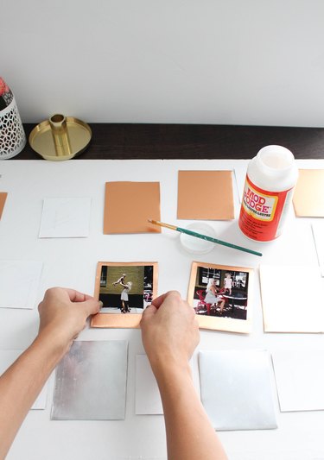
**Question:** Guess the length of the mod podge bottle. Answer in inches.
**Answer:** ~5.6 inches

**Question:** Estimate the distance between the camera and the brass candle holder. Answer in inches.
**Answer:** ~43.9 inches

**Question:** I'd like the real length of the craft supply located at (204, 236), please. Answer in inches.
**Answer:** ~7.5 inches

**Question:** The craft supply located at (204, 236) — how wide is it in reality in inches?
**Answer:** ~0.3 inches

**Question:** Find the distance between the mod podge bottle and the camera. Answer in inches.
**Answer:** ~35.1 inches

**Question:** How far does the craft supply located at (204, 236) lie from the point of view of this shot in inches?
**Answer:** ~38.9 inches

